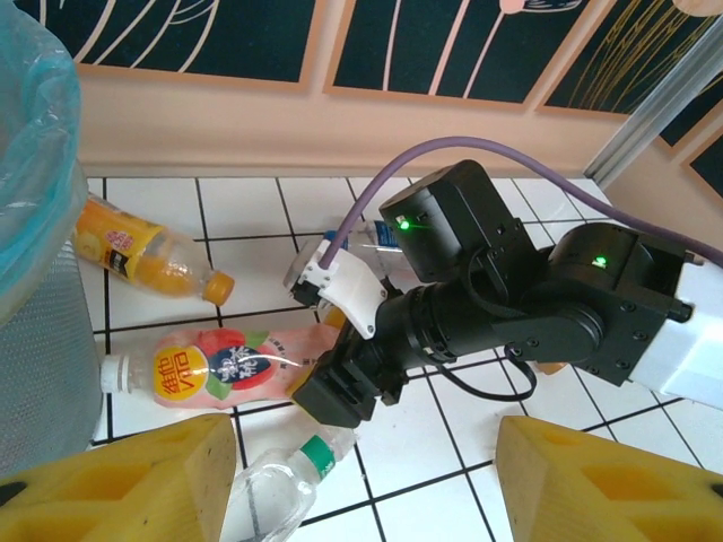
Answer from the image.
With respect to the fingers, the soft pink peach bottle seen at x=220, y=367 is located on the left.
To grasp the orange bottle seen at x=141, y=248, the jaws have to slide left.
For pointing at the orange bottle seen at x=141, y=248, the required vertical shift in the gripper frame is down.
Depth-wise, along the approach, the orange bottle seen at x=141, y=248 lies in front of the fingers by 11.7in.
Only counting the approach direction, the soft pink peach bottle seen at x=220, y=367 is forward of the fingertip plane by 8.4in.
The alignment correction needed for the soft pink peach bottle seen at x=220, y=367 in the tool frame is 4.4in left and 6.0in down.
